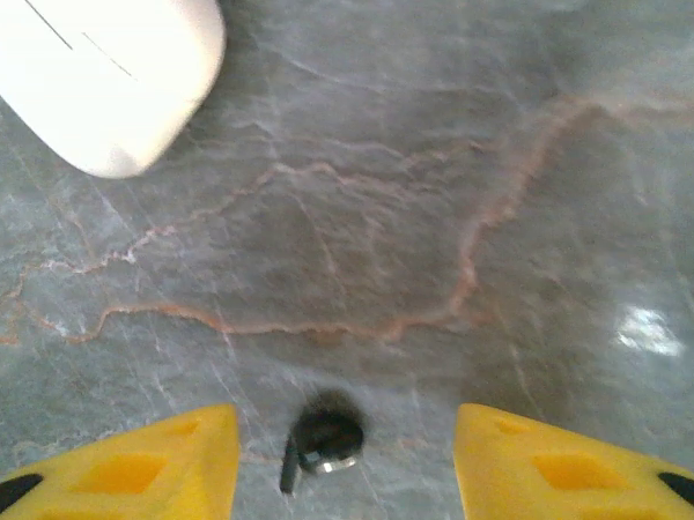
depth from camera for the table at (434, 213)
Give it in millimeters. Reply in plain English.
The camera sees the table at (434, 213) at a depth of 87 mm.
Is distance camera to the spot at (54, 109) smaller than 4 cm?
No.
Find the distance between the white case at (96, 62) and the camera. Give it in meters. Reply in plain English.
The camera sees the white case at (96, 62) at a depth of 0.075 m.
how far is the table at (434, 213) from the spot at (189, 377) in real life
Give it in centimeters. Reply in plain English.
The vector from the spot at (189, 377) to the table at (434, 213) has a length of 8.0 cm.
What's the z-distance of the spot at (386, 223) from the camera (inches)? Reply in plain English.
From where the picture was taken, the spot at (386, 223) is about 3.5 in away.
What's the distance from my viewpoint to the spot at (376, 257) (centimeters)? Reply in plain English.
The spot at (376, 257) lies at roughly 9.3 cm from the camera.
